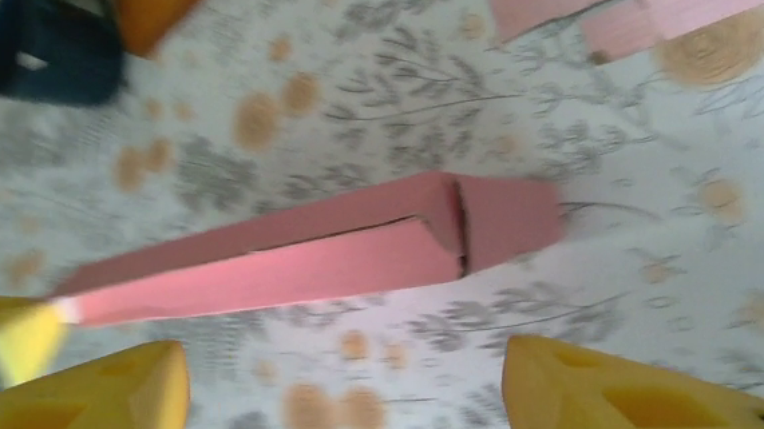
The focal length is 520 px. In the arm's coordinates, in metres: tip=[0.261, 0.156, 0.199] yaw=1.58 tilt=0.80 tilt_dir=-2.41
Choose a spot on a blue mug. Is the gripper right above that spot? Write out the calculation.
Blue mug: pixel (55, 52)
Going straight down, the gripper lands at: (565, 280)
Gap right in the picture ≈ -0.337 m
Gap up in the picture ≈ 0.163 m
Picture right, in the arm's axes = (cos(yaw), sin(yaw)) = (cos(1.58), sin(1.58)) = (-0.009, 1.000)
Picture up, in the arm's axes = (-sin(yaw), cos(yaw)) = (-1.000, -0.009)
Move = gap right · picture right + gap up · picture up = -0.337 · (-0.009, 1.000) + 0.163 · (-1.000, -0.009) = (-0.160, -0.338) m
Target = tip + move = (0.261, 0.156) + (-0.160, -0.338) = (0.101, -0.182) m
Distance to move = √((-0.160)² + (-0.338)²) = 0.374 m
Lined up (within 0.02 m)? 0.374 ≥ 0.02, so no
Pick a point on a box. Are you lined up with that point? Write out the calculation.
Box: pixel (430, 227)
Going straight down, the gripper lands at: (565, 280)
Gap right in the picture ≈ -0.004 m
Gap up in the picture ≈ 0.024 m
Picture right, in the arm's axes = (cos(yaw), sin(yaw)) = (cos(1.58), sin(1.58)) = (-0.009, 1.000)
Picture up, in the arm's axes = (-sin(yaw), cos(yaw)) = (-1.000, -0.009)
Move = gap right · picture right + gap up · picture up = -0.004 · (-0.009, 1.000) + 0.024 · (-1.000, -0.009) = (-0.024, -0.004) m
Target = tip + move = (0.261, 0.156) + (-0.024, -0.004) = (0.237, 0.152) m
Distance to move = √((-0.024)² + (-0.004)²) = 0.024 m
Lined up (within 0.02 m)? 0.024 ≥ 0.02, so no
